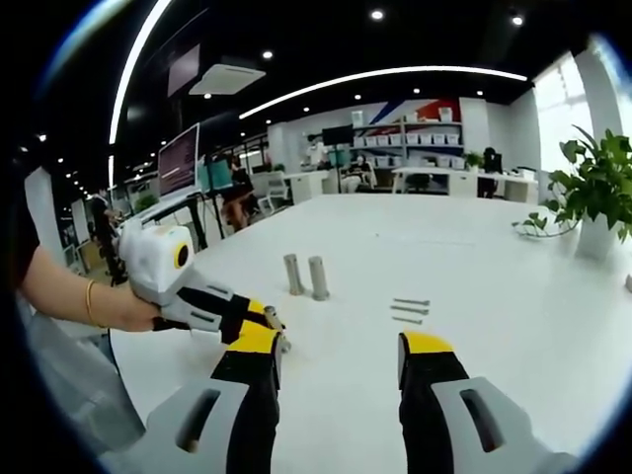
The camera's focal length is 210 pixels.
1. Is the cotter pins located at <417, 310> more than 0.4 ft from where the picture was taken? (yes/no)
Yes
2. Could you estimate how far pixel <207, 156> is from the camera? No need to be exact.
5 ft
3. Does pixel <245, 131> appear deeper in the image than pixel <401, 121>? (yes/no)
Yes
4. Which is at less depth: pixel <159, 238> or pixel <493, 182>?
Pixel <159, 238>
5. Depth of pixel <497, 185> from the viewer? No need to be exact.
9 ft
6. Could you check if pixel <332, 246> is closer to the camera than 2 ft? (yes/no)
Yes
